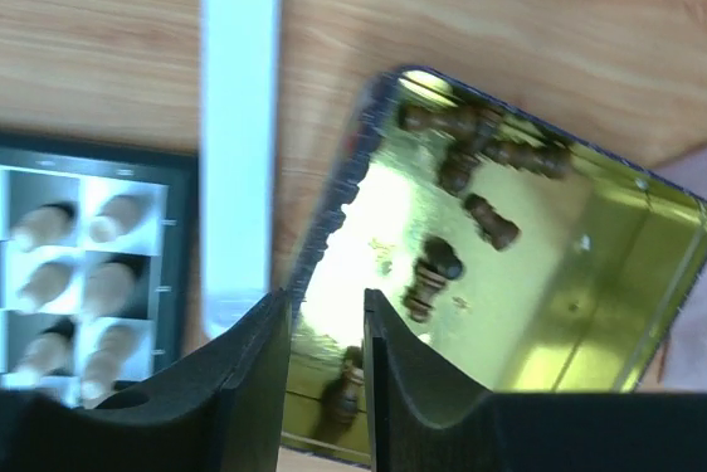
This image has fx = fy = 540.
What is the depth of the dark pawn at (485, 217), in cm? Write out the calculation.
True span ≈ 3.1 cm
Edges: (467, 198), (511, 243)
Span in pixels = √((511 - 467)² + (243 - 198)²) = 63 px
Distance = focal length · true span / span in pixels = 540 · 3.1 / 63 = 26.6 cm
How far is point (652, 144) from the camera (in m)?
0.286
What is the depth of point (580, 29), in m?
0.265
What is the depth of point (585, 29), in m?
0.265
